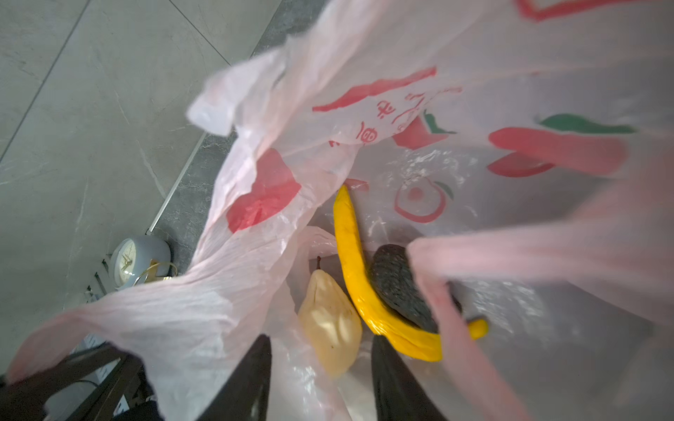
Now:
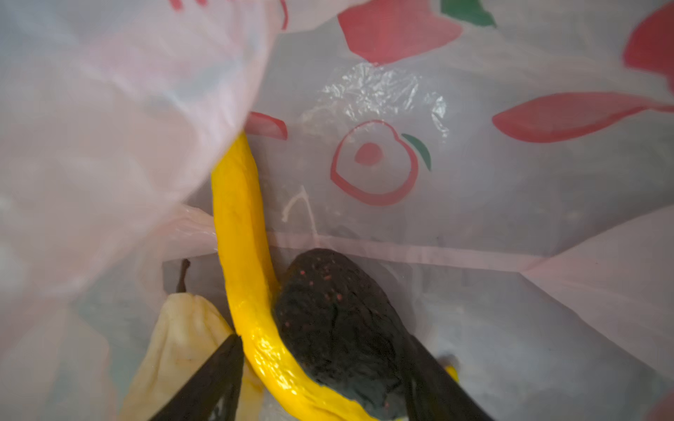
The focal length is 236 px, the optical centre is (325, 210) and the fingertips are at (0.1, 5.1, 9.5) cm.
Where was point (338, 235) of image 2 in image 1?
[401, 241]
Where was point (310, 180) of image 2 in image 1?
[383, 211]
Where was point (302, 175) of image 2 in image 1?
[378, 209]
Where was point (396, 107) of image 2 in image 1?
[428, 168]
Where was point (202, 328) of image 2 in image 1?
[331, 285]
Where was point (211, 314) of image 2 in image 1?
[334, 281]
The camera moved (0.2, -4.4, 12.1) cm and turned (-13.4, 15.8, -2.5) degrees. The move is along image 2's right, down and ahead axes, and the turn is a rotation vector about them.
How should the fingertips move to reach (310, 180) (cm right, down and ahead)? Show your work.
Same point in image 1: (383, 211)
Lens distortion: small, but non-square pixels can throw off triangulation
Depth ~ 14.6 cm
Right of the camera ~ -0.9 cm
Down from the camera ~ -1.7 cm
From the fingertips = (right, down, depth) - fingertips = (-0.9, -1.7, 14.6) - (0.1, 5.1, 9.5) = (-1.0, -6.8, 5.1) cm
Is that point where the fingertips would close? no
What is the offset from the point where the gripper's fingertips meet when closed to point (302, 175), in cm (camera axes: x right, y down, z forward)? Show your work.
Same point in image 1: (378, 209)
Lens distortion: small, but non-square pixels can throw off triangulation
Depth ~ 14.7 cm
Right of the camera ~ -1.4 cm
Down from the camera ~ -2.0 cm
From the fingertips = (right, down, depth) - fingertips = (-1.4, -2.0, 14.7) - (0.1, 5.1, 9.5) = (-1.5, -7.1, 5.2) cm
Is that point where the fingertips would close? no
